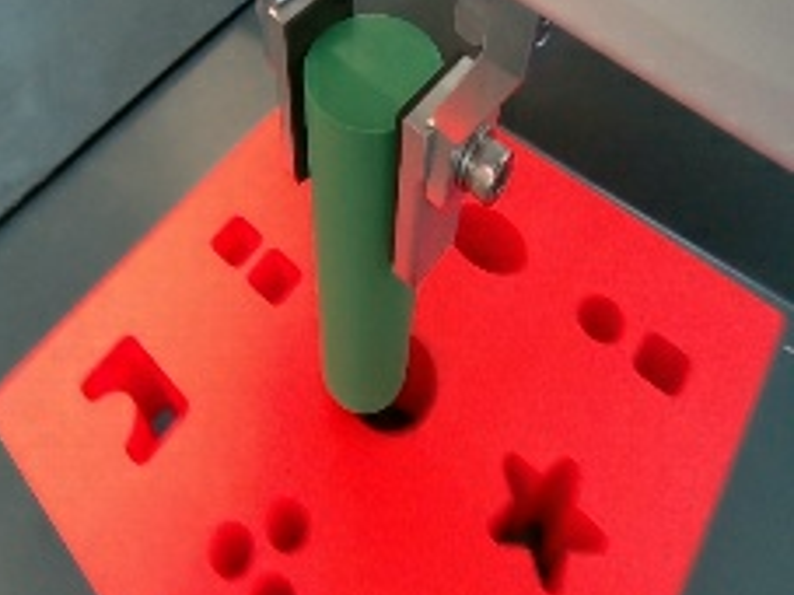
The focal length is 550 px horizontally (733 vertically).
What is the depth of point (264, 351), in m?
0.218
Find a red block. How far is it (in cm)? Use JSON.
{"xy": [508, 551], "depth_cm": 17.9}
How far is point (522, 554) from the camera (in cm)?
17.8
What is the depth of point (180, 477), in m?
0.197
